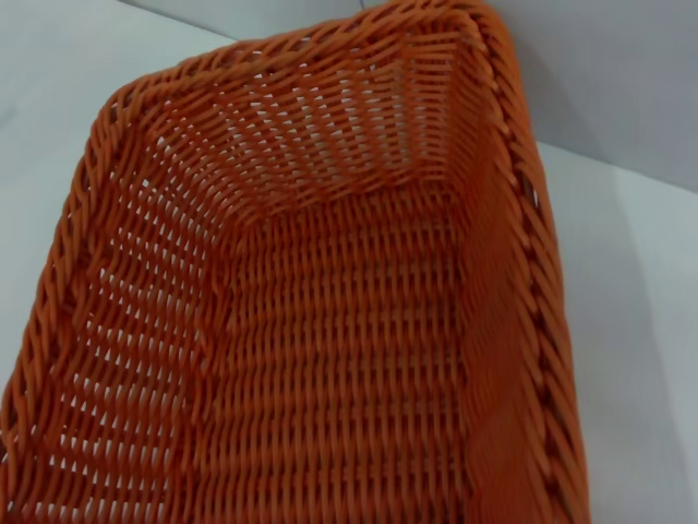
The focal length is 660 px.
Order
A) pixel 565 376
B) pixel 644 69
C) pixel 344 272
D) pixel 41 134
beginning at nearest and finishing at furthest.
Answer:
pixel 565 376, pixel 644 69, pixel 344 272, pixel 41 134

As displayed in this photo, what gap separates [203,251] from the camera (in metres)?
0.36

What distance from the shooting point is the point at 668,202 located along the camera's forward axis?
12.16 inches

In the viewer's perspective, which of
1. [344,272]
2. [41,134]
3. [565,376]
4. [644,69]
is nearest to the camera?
[565,376]

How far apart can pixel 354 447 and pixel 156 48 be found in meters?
0.38

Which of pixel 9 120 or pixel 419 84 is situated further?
pixel 9 120

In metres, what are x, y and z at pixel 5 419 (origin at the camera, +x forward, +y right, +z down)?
(0.259, -0.136, 0.061)

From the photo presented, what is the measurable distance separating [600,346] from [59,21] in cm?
56.2

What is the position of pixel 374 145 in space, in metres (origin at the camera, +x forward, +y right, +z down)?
(0.339, 0.009, -0.060)

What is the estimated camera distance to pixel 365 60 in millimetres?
298

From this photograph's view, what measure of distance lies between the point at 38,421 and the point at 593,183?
271 mm

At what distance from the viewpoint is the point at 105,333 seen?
0.980ft

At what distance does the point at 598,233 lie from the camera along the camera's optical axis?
31.3 cm

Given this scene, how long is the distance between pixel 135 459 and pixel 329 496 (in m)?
0.09

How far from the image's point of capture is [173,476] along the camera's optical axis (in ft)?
1.02

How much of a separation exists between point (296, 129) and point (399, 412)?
14.8 centimetres

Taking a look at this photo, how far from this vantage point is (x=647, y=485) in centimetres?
25.3

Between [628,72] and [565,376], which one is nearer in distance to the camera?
[565,376]

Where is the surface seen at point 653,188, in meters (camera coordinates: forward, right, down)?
(0.315, 0.140, -0.036)

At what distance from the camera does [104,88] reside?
52.4cm

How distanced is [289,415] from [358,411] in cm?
3.4

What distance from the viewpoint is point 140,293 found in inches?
12.65
